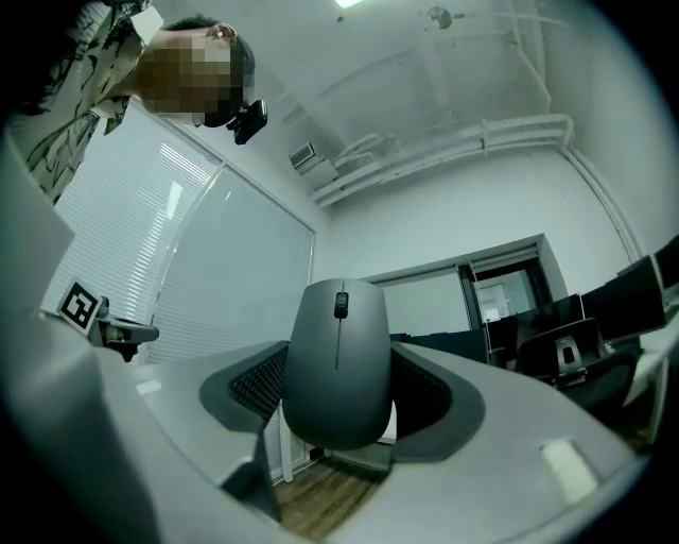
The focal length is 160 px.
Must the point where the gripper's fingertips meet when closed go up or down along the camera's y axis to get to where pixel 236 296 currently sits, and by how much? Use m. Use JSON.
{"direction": "down", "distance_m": 0.141}

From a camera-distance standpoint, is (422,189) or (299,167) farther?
(299,167)

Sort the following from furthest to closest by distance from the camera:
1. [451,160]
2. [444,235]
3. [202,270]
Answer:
[451,160], [444,235], [202,270]

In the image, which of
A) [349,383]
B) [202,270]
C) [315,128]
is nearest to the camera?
[349,383]

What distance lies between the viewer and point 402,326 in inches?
53.09

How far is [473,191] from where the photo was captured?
1230 millimetres

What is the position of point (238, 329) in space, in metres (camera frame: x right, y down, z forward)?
(-0.673, 0.408, 0.918)

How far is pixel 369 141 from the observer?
5.148 ft

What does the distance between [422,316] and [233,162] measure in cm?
209.8

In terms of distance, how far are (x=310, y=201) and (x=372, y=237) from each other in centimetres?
90.0

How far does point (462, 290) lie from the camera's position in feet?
3.842

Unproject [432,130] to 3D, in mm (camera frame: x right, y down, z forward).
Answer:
(1138, -1701, 1445)

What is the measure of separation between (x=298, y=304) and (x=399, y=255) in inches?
41.23

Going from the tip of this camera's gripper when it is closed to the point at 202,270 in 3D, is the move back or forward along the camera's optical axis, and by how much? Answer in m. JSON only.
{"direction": "forward", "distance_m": 0.691}

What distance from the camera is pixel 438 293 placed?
4.186ft

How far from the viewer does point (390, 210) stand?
5.598 ft

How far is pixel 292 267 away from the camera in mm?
1463

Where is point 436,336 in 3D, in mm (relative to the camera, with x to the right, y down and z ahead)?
(507, 358, 730)

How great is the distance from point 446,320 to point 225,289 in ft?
5.504

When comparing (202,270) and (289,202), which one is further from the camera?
(289,202)

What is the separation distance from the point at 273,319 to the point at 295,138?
2.323 m

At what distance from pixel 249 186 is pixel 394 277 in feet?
5.189

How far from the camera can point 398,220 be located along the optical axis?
1.608 m

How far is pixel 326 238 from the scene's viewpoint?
201.3cm

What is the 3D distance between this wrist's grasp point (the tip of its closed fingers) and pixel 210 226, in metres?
1.197

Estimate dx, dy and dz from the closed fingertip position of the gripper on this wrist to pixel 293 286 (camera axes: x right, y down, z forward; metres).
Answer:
(-0.418, 0.113, 1.316)

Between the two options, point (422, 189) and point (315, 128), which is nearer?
point (422, 189)
